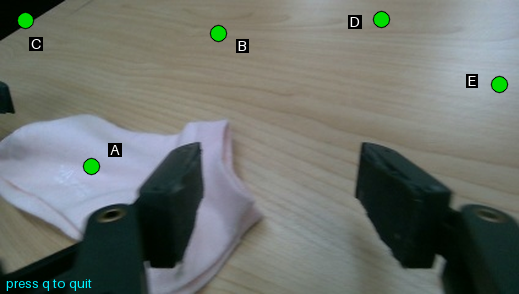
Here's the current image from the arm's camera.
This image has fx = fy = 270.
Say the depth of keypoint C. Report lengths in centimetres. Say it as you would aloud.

Forty-six centimetres

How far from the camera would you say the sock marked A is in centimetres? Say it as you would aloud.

Seventeen centimetres

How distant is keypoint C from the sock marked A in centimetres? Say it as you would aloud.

Forty-eight centimetres

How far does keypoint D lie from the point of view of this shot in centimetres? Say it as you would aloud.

Twenty-one centimetres

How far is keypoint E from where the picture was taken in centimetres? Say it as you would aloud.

Fifteen centimetres

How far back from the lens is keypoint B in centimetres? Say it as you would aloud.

Twenty-six centimetres

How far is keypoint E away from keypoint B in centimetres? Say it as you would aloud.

Twenty-two centimetres

